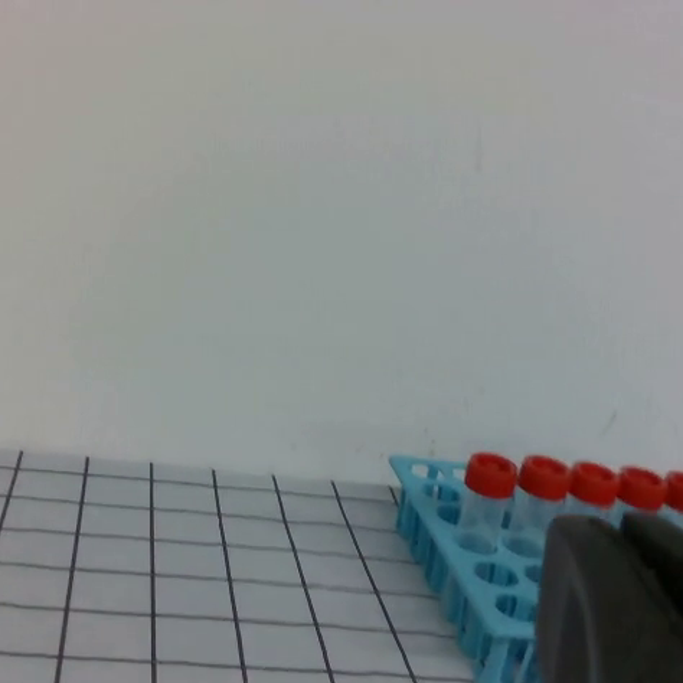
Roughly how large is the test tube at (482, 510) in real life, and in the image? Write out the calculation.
True size ≈ 5.9 cm
Opposite edges: (472, 551), (496, 455)
Size in pixels = √((496 − 472)² + (551 − 455)²) = 99 px
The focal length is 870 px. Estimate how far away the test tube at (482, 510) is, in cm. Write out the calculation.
Depth = focal length × true size / size in pixels = 870 × 5.9 / 99 = 51.8 cm
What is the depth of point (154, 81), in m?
0.567
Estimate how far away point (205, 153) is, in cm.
58.7
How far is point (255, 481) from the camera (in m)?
0.656
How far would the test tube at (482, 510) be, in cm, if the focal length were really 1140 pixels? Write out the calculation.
Depth = focal length × true size / size in pixels = 1140 × 5.9 / 99 = 67.9 cm
